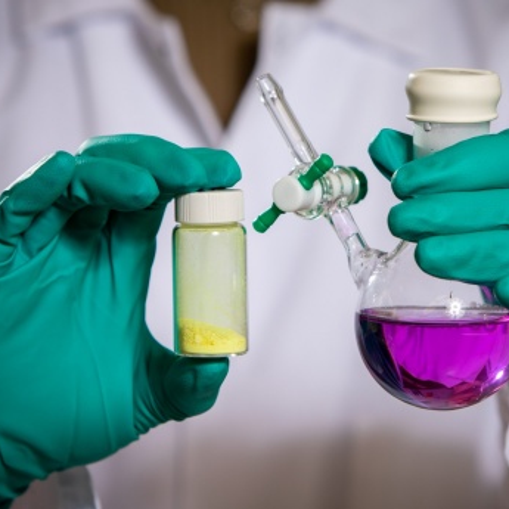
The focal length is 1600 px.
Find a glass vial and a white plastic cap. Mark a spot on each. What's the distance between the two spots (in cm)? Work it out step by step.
Glass vial: pixel (210, 275), depth ≈ 59.7 cm
White plastic cap: pixel (453, 95), depth ≈ 56.2 cm
Gap in the image plane ≈ 10.8 cm
Depth gap = 59.7 − 56.2 = 3.5 cm
Straight-line distance = √(gap in the image plane² + depth gap²) = √(10.8² + 3.5²) = 11.4 cm
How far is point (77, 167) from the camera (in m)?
0.622
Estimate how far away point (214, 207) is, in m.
0.588
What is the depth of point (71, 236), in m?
0.666
